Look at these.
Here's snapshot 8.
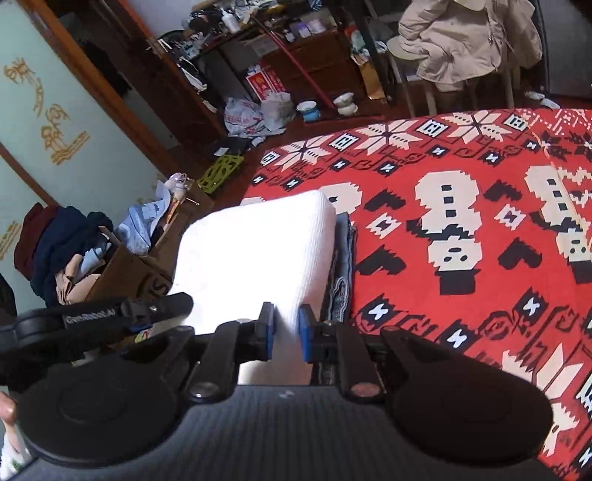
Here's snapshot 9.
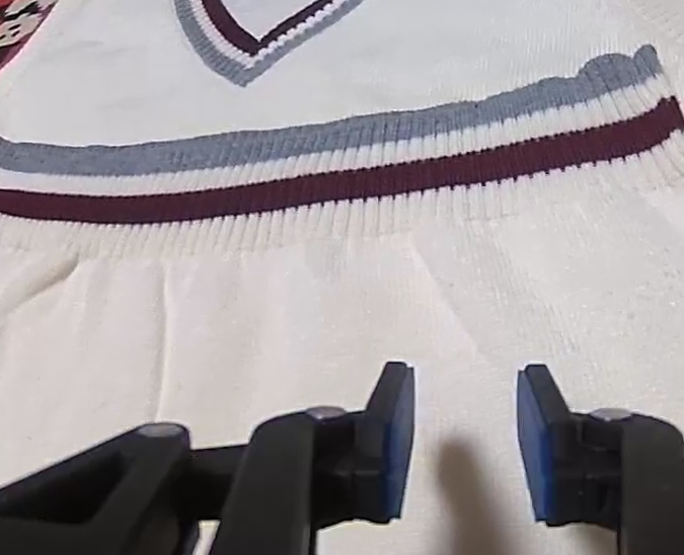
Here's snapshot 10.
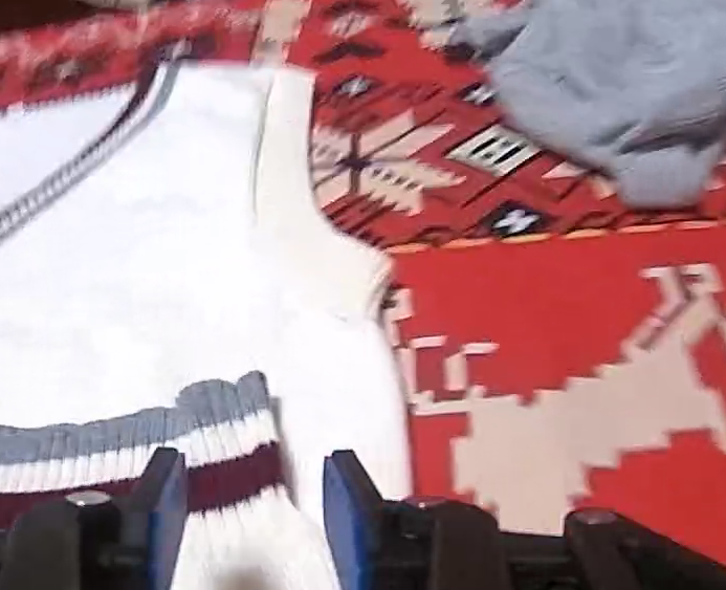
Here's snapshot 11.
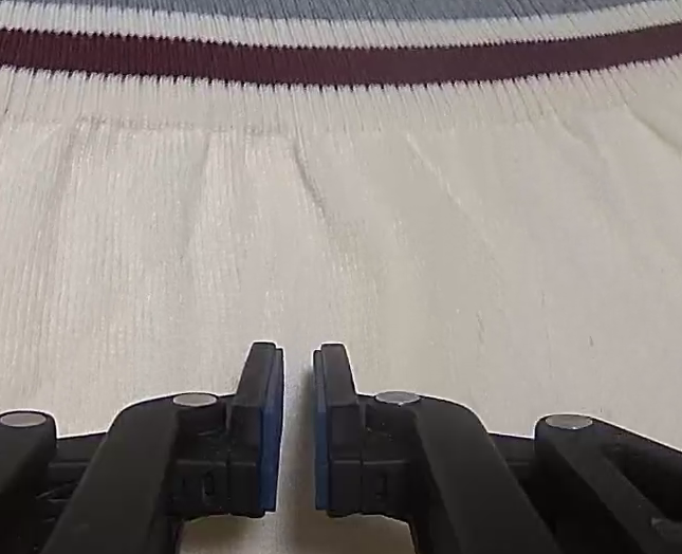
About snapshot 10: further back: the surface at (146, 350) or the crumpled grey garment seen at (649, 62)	the crumpled grey garment seen at (649, 62)
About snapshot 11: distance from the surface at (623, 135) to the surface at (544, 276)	7 cm
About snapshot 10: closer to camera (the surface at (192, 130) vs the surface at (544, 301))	the surface at (544, 301)
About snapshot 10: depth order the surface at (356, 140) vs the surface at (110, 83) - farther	the surface at (110, 83)
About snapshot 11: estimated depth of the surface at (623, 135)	25 cm
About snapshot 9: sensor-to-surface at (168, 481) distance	8 cm
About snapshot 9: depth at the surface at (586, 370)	19 cm
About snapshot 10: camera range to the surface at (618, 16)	35 cm
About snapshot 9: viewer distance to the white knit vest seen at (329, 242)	25 cm
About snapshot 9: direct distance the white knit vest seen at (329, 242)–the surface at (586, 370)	10 cm
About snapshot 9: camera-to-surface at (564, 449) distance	10 cm
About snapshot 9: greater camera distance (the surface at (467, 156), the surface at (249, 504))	the surface at (467, 156)
